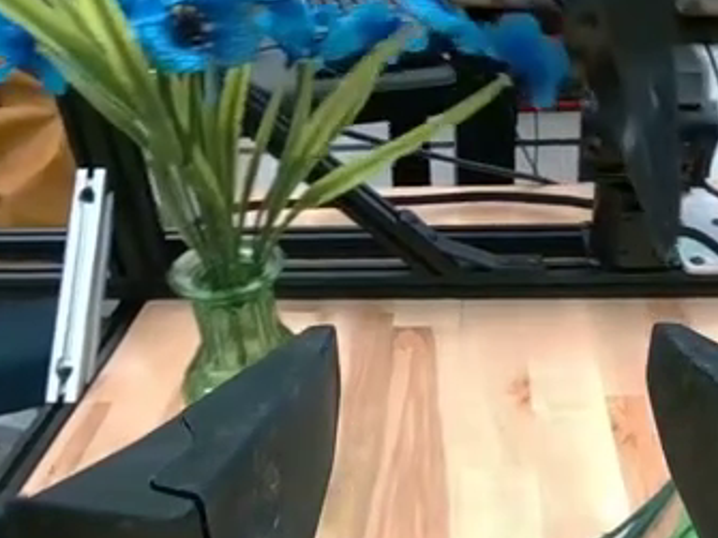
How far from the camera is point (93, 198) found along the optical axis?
48.8 centimetres

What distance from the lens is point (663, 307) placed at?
0.471m

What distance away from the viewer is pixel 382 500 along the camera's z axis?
363 mm

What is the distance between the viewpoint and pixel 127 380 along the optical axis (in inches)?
18.40

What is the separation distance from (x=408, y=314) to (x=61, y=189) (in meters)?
0.849

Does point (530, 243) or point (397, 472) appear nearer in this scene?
point (397, 472)

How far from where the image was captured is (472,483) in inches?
14.38

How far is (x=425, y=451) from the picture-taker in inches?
15.26

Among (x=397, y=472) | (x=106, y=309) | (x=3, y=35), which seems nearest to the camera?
(x=3, y=35)

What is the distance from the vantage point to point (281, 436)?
0.256ft

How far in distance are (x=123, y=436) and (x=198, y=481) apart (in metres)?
0.388

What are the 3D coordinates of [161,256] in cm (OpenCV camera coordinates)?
(-14.5, -1.0, 53.3)

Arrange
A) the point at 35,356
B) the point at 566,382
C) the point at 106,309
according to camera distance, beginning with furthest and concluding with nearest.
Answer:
the point at 35,356, the point at 106,309, the point at 566,382

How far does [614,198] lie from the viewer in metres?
0.460

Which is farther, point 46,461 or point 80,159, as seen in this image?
point 80,159

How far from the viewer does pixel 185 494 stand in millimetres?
61

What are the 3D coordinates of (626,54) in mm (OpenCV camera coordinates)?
(78, -62, 191)

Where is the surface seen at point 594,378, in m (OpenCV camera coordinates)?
(0.146, 0.068, 0.419)

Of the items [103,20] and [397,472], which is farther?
[397,472]

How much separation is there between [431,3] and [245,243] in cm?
13.2

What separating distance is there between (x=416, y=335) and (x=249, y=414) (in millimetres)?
404

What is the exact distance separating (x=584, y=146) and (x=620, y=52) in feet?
0.889

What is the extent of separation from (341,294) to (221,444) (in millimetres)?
449
